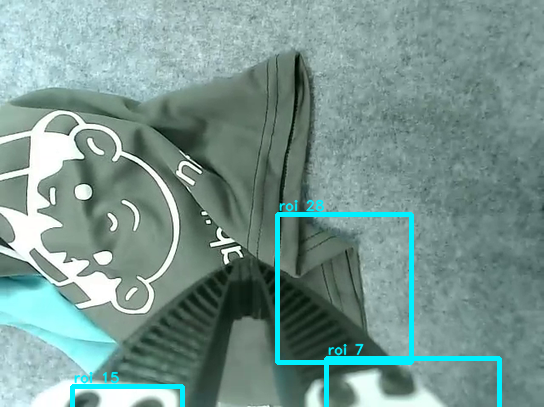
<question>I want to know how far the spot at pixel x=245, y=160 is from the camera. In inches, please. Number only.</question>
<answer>9.6</answer>
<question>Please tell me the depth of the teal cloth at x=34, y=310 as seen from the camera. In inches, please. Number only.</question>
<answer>9.6</answer>
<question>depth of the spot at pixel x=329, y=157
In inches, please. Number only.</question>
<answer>10.0</answer>
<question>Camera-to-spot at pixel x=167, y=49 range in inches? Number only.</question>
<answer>10.3</answer>
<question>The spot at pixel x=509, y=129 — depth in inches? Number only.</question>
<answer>9.6</answer>
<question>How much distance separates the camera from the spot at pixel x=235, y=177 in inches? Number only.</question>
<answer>9.4</answer>
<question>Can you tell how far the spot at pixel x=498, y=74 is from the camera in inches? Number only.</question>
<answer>9.6</answer>
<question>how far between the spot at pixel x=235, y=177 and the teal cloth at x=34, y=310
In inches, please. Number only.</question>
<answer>6.1</answer>
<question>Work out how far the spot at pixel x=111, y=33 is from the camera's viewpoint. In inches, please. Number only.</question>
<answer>10.4</answer>
